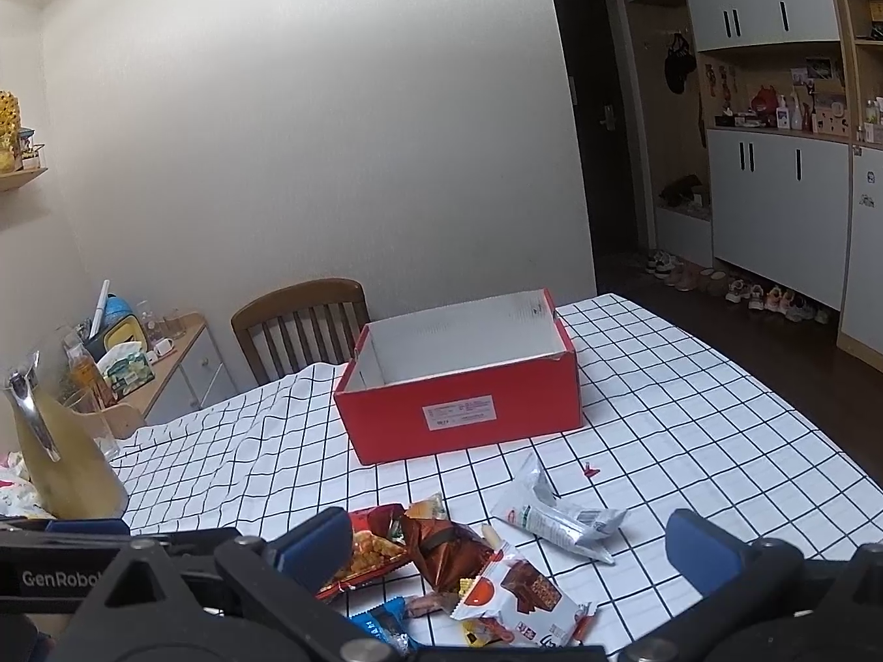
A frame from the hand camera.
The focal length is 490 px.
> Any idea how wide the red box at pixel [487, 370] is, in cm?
About 27.4 cm
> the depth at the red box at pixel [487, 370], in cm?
About 52.1 cm
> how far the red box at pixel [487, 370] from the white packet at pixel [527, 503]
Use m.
About 0.155 m
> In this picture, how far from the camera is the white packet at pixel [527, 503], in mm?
About 441 mm
